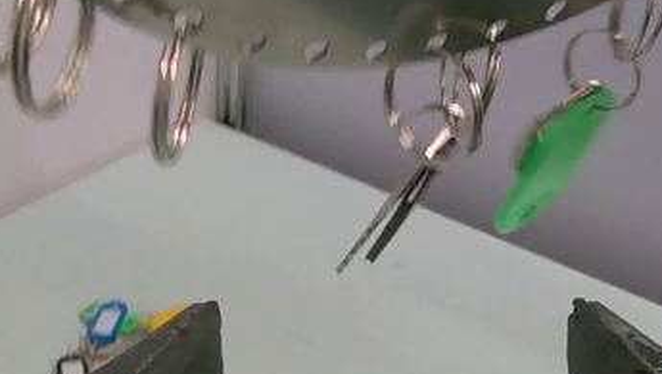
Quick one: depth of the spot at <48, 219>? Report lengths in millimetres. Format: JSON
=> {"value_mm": 791}
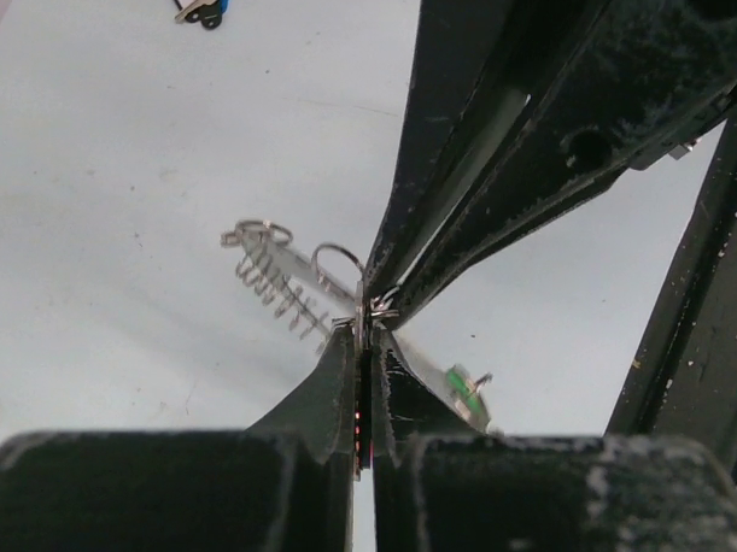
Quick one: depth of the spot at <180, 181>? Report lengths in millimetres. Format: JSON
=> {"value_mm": 480}
